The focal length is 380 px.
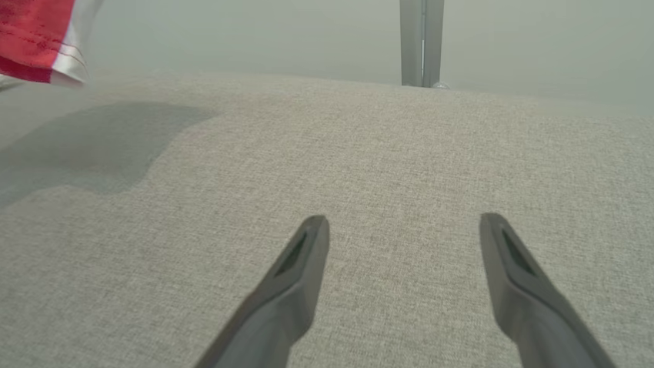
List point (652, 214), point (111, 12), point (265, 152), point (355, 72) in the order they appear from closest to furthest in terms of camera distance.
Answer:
point (652, 214) → point (265, 152) → point (355, 72) → point (111, 12)

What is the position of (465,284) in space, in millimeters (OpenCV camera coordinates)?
(69, 50, 180)

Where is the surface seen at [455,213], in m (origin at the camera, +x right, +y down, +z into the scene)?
(0.076, 0.018, 0.218)

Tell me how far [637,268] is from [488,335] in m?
0.091

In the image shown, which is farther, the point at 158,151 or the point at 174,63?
the point at 174,63

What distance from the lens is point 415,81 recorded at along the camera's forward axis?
696 millimetres

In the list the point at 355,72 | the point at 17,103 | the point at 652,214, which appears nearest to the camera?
the point at 652,214

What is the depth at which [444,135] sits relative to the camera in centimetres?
29.0

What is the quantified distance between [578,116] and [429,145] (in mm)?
148

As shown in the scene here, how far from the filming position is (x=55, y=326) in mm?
203

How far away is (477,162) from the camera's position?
0.256 m

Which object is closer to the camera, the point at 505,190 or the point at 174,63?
the point at 505,190

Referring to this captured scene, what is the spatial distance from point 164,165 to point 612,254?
29.7 cm

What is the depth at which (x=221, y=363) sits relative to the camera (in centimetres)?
6.7

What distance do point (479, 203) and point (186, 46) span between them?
80.0cm

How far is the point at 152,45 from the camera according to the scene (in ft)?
2.937

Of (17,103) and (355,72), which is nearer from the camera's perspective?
(17,103)

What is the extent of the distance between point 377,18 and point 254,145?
1.488ft

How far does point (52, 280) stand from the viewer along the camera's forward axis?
0.744 ft

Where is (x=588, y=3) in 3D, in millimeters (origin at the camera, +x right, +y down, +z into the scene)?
(387, -270, 512)

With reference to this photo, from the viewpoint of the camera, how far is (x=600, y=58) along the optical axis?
0.543 metres

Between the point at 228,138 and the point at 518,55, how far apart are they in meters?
0.516

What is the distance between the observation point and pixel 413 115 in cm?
32.7
